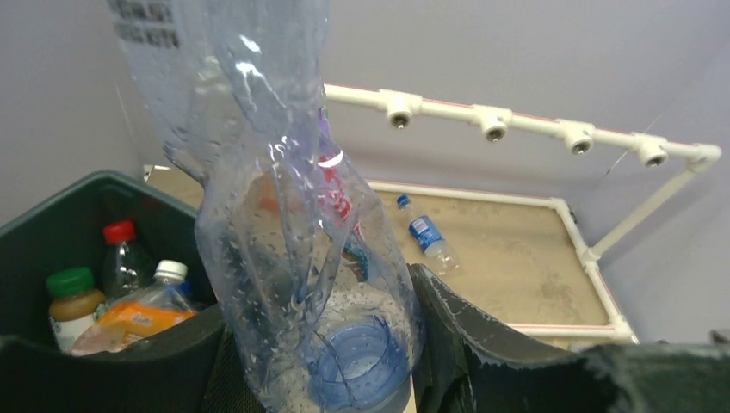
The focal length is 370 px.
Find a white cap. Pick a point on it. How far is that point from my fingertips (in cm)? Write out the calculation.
Where the fingertips would meet: at (351, 269), depth ≈ 14.8 cm
White cap: at (170, 270), depth ≈ 44.5 cm
Ahead = object depth − fingertip depth = 44.5 − 14.8 = 29.7 cm
Right of the fingertips ≈ -23.2 cm
Down from the fingertips ≈ 5.1 cm
Distance = √(ahead² + right² + down²) = √(29.7² + (-23.2)² + 5.1²) = 38.0 cm
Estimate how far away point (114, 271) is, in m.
0.428
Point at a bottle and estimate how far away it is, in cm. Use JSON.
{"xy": [77, 309], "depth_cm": 40.4}
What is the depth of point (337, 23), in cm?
66.4
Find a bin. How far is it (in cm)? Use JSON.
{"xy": [183, 366], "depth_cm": 3.8}
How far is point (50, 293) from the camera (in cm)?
39.9
